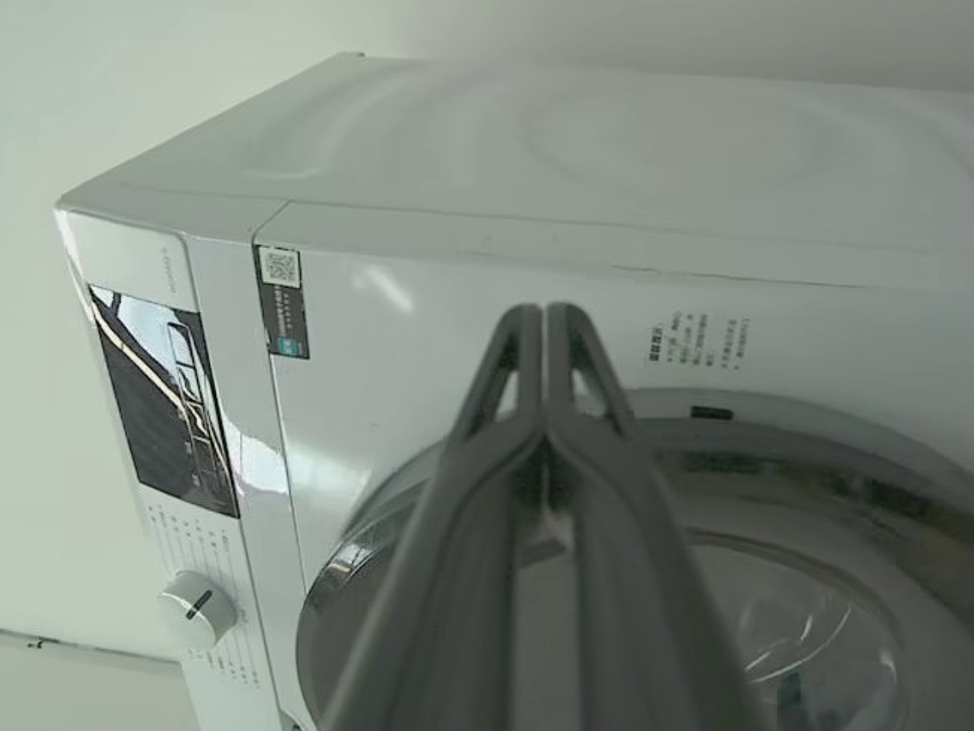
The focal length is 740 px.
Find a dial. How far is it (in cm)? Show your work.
Position in the image: (197, 609)
Opposite edges: (168, 584), (218, 637)
Apparent size = sqrt((218 - 168)**2 + (637 - 584)**2) = 73 px
Actual size ~ 5.0 cm
Depth = focal length * actual size / apparent size = 740 * 5.0 / 73 = 50.7 cm
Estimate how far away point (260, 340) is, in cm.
39.3
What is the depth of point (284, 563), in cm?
47.6
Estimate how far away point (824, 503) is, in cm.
33.9
